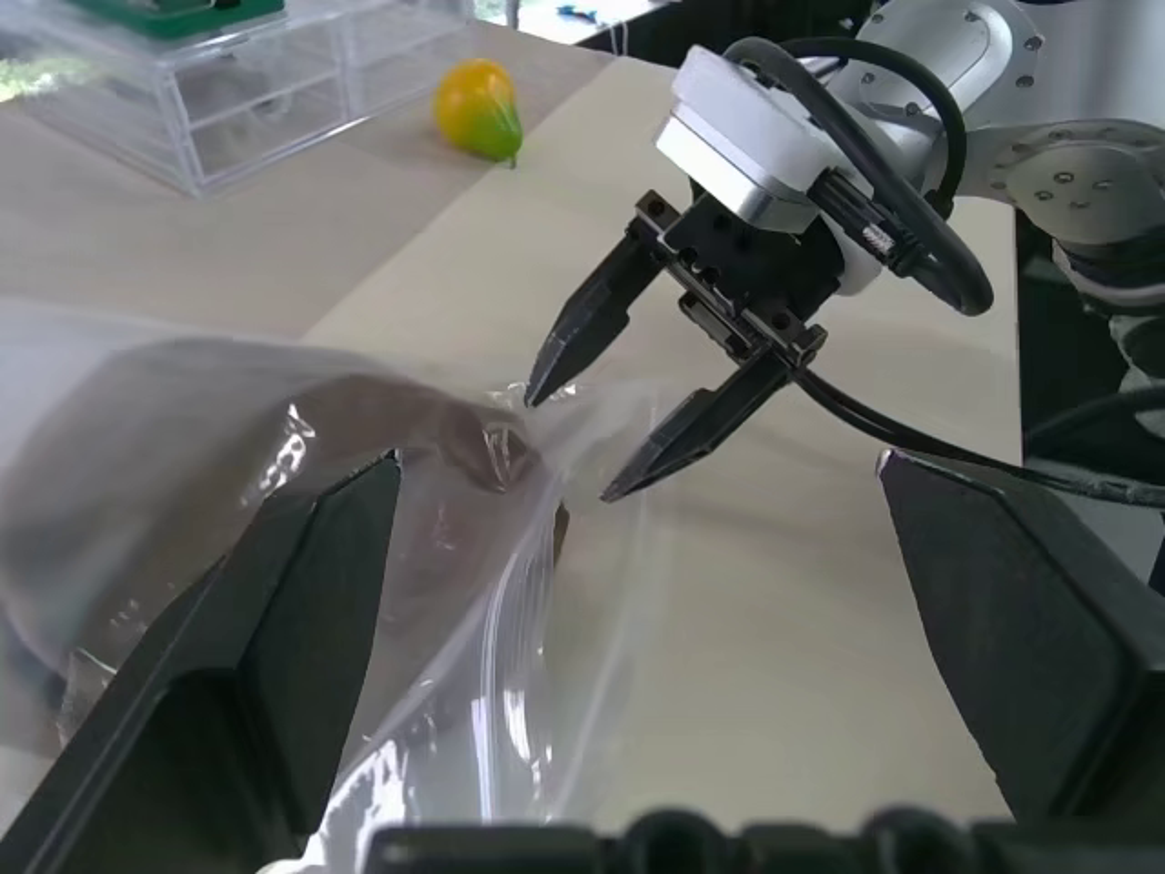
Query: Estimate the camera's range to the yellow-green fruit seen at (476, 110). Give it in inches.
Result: 20.0 in
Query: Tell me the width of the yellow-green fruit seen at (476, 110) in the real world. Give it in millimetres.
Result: 60 mm
